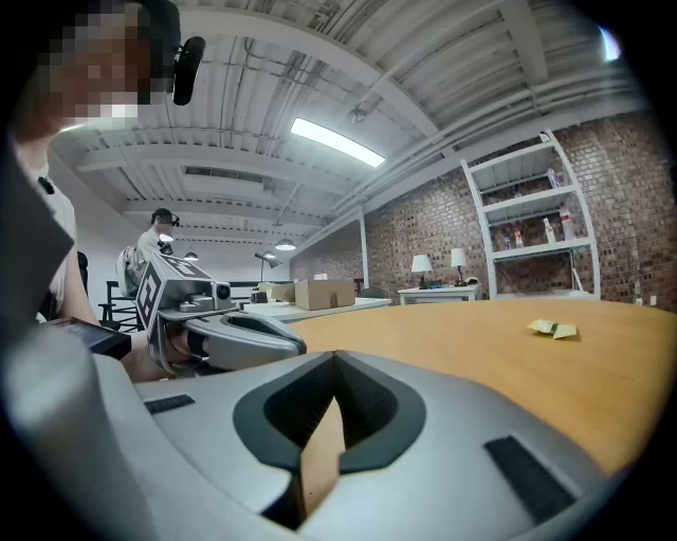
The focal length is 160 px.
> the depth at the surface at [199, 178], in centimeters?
It's roughly 180.2 centimeters from the lens.
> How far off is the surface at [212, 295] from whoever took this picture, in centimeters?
The surface at [212, 295] sits about 14.7 centimeters away.
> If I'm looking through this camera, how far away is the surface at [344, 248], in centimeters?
Approximately 371.9 centimeters.
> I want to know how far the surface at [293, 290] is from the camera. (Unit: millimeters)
Estimated at 879 millimeters.
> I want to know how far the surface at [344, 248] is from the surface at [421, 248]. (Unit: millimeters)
The distance is about 1895 millimeters.
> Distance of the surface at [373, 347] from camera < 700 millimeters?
Yes.
